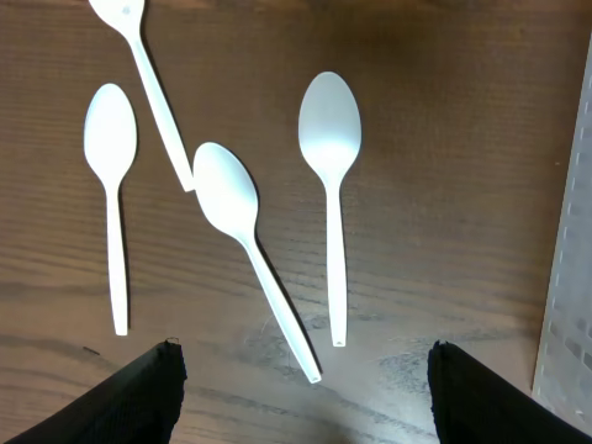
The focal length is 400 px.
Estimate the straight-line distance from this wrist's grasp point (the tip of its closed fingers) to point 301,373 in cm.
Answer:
18.1

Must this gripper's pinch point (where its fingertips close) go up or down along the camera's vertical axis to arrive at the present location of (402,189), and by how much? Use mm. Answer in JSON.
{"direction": "up", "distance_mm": 54}

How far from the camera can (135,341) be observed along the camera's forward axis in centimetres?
28.0

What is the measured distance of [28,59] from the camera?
0.27m

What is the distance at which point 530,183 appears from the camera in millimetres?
228

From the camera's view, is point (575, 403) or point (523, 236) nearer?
point (575, 403)

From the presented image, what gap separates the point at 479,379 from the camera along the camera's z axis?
0.07m

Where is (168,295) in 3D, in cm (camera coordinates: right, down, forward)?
(-8.6, 5.0, 27.2)

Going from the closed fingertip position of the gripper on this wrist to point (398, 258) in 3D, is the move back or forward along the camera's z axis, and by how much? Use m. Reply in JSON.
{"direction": "forward", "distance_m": 0.150}

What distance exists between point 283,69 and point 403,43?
72 mm

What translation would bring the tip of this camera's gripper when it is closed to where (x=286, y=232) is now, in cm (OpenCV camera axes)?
(-0.6, -2.7, 15.9)

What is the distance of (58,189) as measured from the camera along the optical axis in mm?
276

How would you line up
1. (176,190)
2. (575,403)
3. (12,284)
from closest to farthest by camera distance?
(575,403) → (176,190) → (12,284)

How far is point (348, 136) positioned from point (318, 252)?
7.3cm

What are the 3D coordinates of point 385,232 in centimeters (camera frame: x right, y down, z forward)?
(5.5, 0.6, 24.5)

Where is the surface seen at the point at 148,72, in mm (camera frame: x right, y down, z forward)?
(-94, -95, 255)

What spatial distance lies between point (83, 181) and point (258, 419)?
201mm

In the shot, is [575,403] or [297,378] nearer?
[575,403]

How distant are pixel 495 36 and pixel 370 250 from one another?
14.1 centimetres

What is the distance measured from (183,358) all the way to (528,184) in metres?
0.24

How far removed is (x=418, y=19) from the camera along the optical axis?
227 millimetres

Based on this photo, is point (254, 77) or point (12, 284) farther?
point (12, 284)

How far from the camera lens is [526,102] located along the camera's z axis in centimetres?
22.4

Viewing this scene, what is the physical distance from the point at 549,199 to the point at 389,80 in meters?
0.12

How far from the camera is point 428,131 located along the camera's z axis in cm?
23.4

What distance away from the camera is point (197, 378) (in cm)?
27.6

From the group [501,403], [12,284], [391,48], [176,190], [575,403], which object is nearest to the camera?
[501,403]
